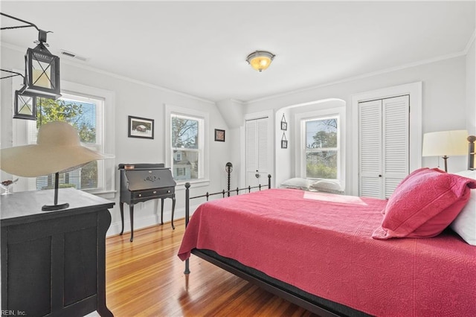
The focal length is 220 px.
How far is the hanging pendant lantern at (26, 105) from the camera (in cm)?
213.7
